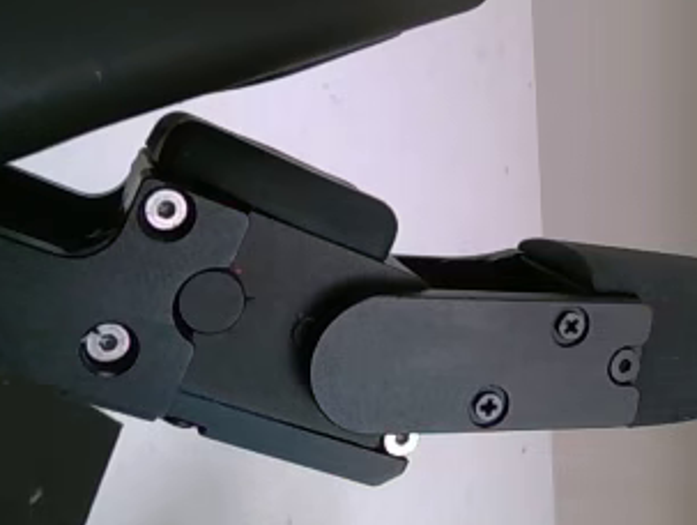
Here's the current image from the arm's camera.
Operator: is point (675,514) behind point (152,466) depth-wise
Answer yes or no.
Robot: yes
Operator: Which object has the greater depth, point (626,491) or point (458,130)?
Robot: point (626,491)
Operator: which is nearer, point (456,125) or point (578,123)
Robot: point (456,125)
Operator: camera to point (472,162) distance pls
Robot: 51.3 cm
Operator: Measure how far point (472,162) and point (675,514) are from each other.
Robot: 34.6 cm
